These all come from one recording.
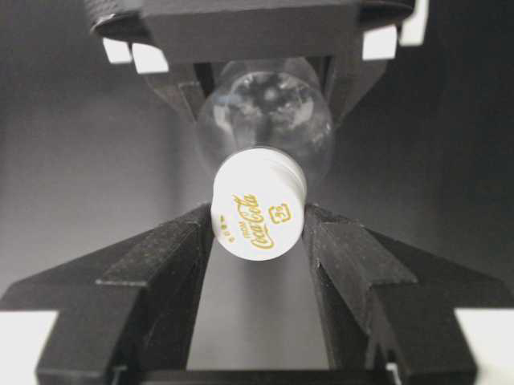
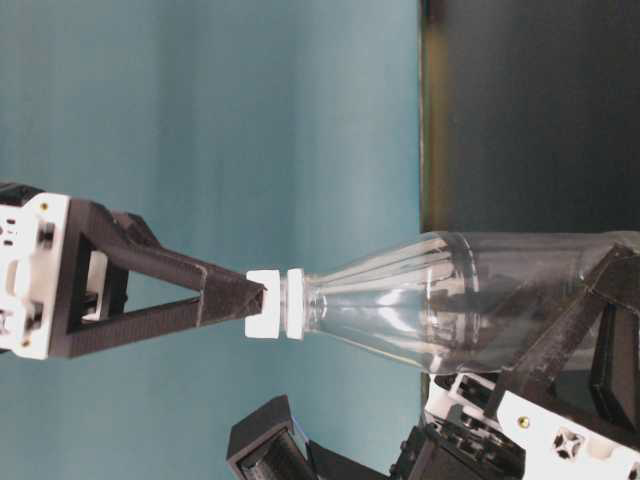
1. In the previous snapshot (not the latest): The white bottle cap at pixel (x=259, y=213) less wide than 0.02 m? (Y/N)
N
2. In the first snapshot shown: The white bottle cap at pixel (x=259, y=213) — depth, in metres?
0.173 m
